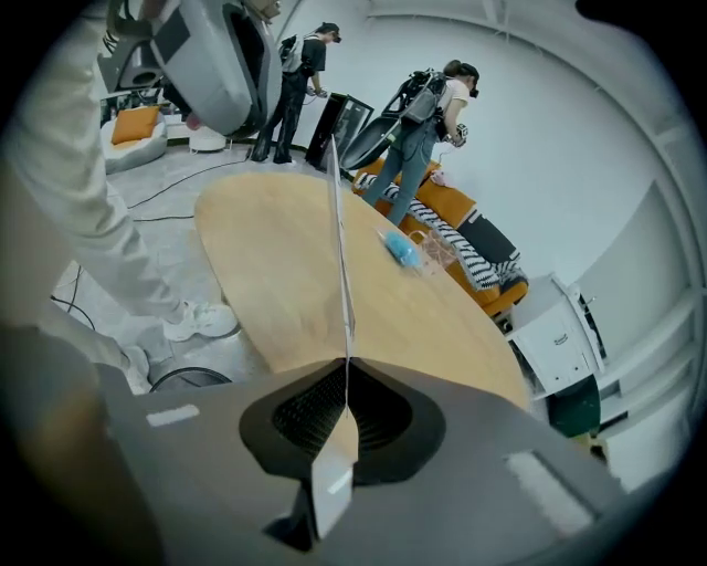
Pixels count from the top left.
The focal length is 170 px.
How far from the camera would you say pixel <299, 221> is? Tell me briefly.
It's roughly 322 millimeters from the lens.
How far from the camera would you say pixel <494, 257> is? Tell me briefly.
It's roughly 1291 millimeters from the lens.
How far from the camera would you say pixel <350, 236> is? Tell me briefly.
It's roughly 364 millimeters from the lens.
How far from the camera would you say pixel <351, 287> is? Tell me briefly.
It's roughly 264 millimeters from the lens.
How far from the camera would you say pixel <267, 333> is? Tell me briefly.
It's roughly 168 millimeters from the lens.
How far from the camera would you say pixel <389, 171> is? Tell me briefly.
It's roughly 1108 millimeters from the lens.
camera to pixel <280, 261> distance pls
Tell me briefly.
Pixel <280, 261> sits about 237 millimeters away.
